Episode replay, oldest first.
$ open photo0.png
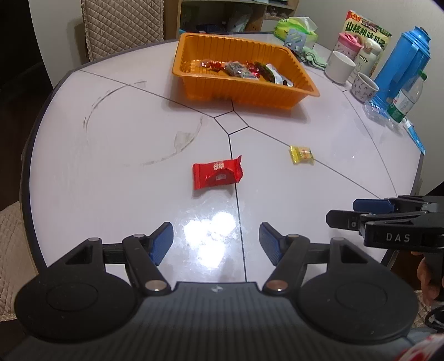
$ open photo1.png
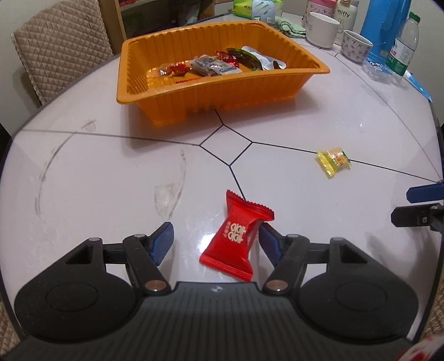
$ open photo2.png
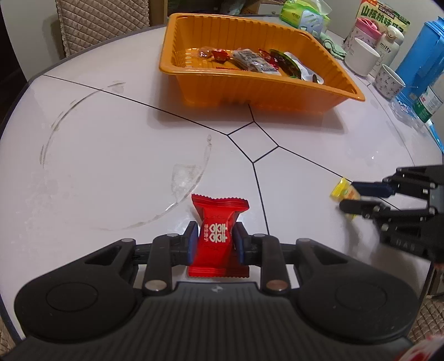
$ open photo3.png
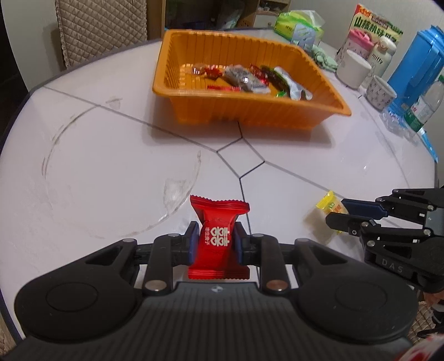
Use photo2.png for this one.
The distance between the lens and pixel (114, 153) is 20.6 cm.
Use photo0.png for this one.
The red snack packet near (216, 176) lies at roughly 26.3 cm from the camera.
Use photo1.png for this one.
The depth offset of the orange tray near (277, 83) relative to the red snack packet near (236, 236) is 10.0 cm.
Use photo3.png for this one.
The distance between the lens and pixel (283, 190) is 24.3 cm.
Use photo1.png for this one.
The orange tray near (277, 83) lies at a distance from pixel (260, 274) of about 22.5 cm.
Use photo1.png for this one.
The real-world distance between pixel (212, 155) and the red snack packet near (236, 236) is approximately 11.5 cm.
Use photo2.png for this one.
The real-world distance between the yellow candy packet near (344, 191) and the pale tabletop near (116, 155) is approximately 26.4 cm.
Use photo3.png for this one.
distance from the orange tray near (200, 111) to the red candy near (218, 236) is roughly 16.9 cm
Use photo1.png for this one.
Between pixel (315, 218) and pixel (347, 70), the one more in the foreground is pixel (315, 218).
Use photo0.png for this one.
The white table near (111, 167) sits 27.5 cm from the camera.
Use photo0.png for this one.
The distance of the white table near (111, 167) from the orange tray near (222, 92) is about 22.9 cm.
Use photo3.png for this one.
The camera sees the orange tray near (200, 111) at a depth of 25.3 cm.
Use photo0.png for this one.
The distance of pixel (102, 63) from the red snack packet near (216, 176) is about 43.9 cm.
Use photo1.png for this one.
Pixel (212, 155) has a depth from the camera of 23.4 cm.
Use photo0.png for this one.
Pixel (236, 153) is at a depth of 31.9 cm.
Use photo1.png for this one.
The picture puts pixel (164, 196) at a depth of 20.7 cm.
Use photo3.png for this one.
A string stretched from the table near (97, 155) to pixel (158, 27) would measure 84.5 cm.
